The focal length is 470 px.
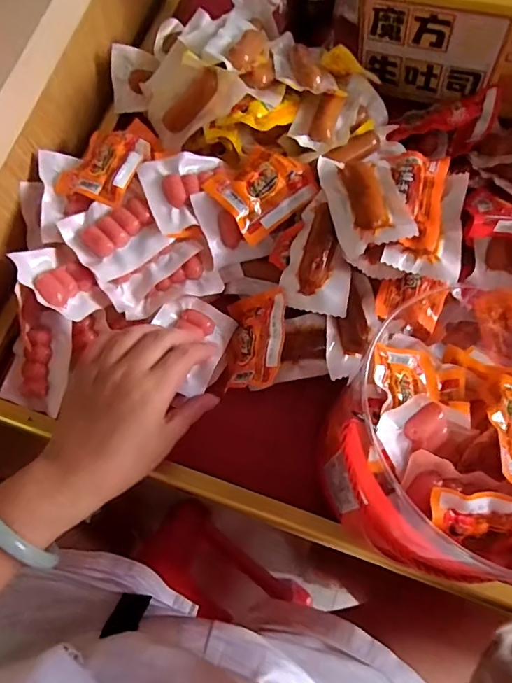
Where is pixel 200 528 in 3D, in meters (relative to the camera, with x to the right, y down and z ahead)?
(-0.104, 0.350, 0.877)

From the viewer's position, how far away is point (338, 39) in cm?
53.6

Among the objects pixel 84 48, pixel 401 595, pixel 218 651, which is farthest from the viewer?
pixel 401 595

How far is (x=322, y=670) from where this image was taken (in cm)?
50.8

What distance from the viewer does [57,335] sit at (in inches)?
16.51

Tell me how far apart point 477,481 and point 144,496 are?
798 millimetres

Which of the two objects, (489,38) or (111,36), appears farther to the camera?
(111,36)

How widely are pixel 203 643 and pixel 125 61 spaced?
0.554 m

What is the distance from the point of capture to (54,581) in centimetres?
50.3

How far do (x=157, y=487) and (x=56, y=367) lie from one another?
2.082 ft

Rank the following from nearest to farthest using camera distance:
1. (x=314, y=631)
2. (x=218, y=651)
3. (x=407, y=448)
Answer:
(x=407, y=448), (x=218, y=651), (x=314, y=631)

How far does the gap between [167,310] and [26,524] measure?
0.645ft

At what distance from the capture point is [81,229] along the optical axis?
40.4cm

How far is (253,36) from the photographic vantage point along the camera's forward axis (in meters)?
0.455

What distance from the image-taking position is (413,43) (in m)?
0.460

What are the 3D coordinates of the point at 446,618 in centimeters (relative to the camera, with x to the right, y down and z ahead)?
(23.6, 34.3, 58.2)

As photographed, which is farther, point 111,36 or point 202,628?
point 111,36

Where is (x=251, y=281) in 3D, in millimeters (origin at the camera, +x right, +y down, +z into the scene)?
(-4, -57, 449)

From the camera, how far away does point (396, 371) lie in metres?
0.325

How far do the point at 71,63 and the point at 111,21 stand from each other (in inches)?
3.46

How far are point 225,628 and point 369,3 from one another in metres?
0.605

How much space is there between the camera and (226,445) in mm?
425

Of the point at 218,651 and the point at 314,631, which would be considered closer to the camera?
the point at 218,651
